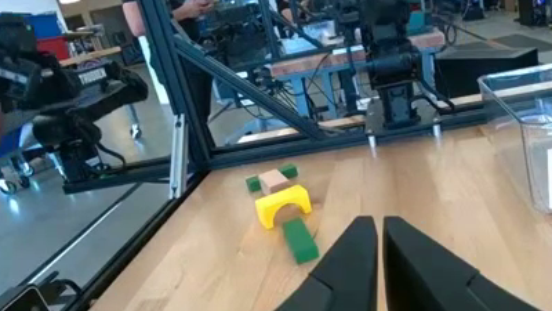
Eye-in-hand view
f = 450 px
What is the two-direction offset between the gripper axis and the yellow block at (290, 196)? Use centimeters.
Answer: 7.4 centimeters to the left; 17.8 centimeters down.
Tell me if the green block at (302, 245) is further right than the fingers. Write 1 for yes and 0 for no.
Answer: 0
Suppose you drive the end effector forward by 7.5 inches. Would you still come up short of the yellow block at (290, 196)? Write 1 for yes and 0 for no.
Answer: 1
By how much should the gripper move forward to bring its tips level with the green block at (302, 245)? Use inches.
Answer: 12.0 inches.
